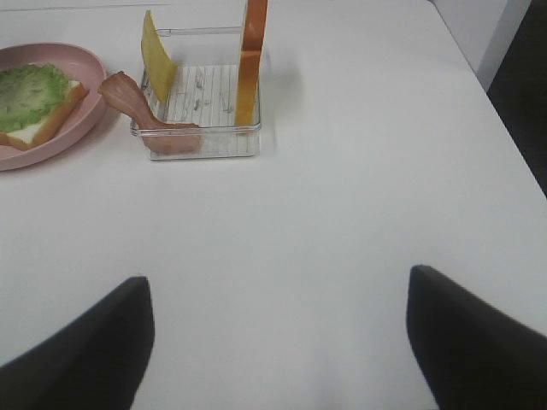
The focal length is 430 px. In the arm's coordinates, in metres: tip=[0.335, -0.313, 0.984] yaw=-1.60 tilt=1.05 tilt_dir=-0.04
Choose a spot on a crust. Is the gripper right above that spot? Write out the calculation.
Crust: pixel (46, 132)
Spot straight below the gripper: below the picture
Offset right in the picture ≈ -0.234 m
Offset up in the picture ≈ 0.295 m
Picture right, in the arm's axes = (cos(yaw), sin(yaw)) = (cos(-1.60), sin(-1.60)) = (-0.029, -1.000)
Picture up, in the arm's axes = (-sin(yaw), cos(yaw)) = (1.000, -0.029)
Move = offset right * picture right + offset up * picture up = -0.234 * (-0.029, -1.000) + 0.295 * (1.000, -0.029) = (0.302, 0.225) m
Goal = tip + move = (0.335, -0.313) + (0.302, 0.225) = (0.637, -0.088) m
Distance to move = sqrt(0.302^2 + 0.225^2) = 0.377 m
Lined up (within 0.02 m)? 0.377 >= 0.02, so no
